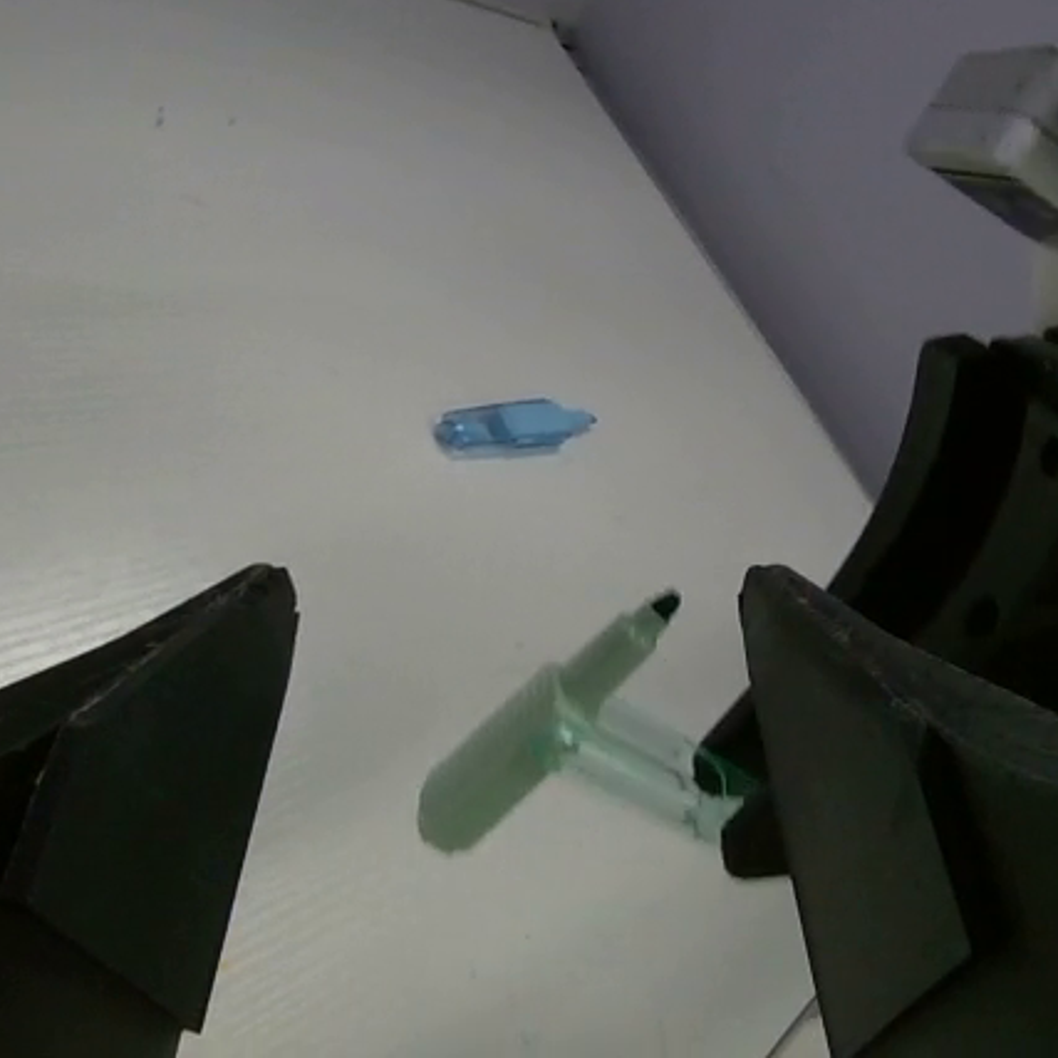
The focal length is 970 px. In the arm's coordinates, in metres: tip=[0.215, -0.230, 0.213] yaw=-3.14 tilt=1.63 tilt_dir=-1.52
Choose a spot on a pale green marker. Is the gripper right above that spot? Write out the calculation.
Pale green marker: pixel (563, 724)
Going straight down, the gripper lands at: (103, 942)
Offset right in the image ≈ 0.045 m
Offset up in the image ≈ 0.013 m
Image right, in the arm's axes = (cos(yaw), sin(yaw)) = (cos(-3.14), sin(-3.14)) = (-1.000, -0.002)
Image up, in the arm's axes = (-sin(yaw), cos(yaw)) = (0.002, -1.000)
Move = offset right * image right + offset up * image up = 0.045 * (-1.000, -0.002) + 0.013 * (0.002, -1.000) = (-0.045, -0.013) m
Target = tip + move = (0.215, -0.230) + (-0.045, -0.013) = (0.170, -0.243) m
Distance to move = sqrt((-0.045)^2 + (-0.013)^2) = 0.047 m
Lined up (within 0.02 m)? 0.047 >= 0.02, so no
